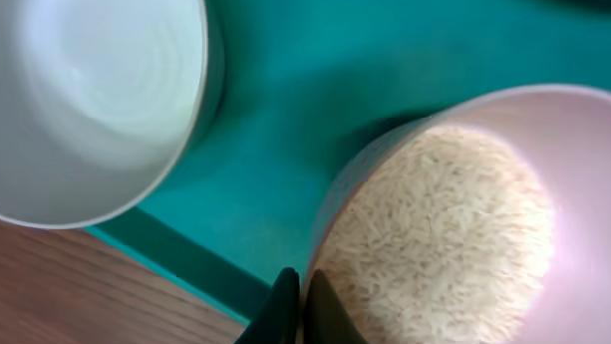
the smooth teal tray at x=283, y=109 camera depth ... 0.13 m
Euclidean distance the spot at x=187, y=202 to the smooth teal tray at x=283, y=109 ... 0.06 m
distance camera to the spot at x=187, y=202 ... 0.15 m
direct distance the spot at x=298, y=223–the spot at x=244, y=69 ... 0.07 m
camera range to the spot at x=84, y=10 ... 0.13 m
